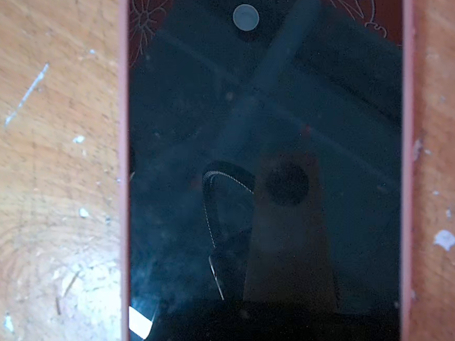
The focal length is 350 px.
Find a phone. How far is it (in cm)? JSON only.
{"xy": [268, 72], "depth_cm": 9.5}
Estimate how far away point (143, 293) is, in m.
0.097
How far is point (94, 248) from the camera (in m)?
0.106
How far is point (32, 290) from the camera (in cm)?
10.8
